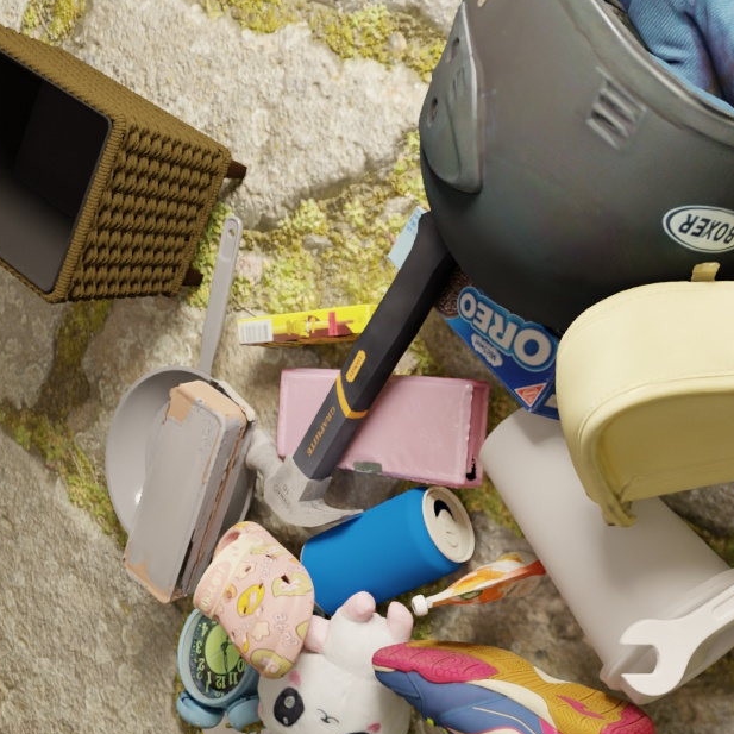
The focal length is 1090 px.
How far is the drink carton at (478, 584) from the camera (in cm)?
87.8
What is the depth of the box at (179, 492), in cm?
102.4
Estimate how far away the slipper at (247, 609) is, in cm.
95.8
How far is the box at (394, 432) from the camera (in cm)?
96.2
